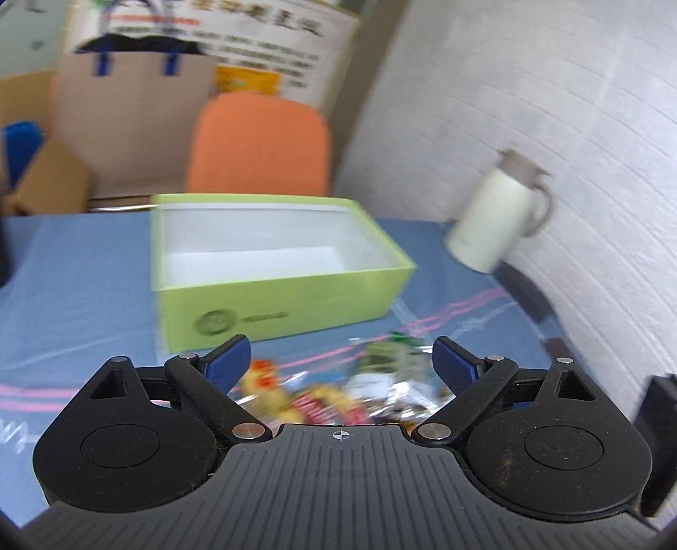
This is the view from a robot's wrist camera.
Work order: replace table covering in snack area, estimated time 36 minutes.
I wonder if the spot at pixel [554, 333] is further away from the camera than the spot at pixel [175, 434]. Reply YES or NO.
YES
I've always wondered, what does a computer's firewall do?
Blocks unwanted network traffic
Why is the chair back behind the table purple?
The chair back is actually orange, not purple.
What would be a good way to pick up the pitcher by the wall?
By its handle, keeping it upright
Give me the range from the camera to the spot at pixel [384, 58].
97.6 centimeters
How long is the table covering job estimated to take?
36 minutes
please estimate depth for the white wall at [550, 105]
54.0 centimeters
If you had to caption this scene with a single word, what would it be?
Tabletop
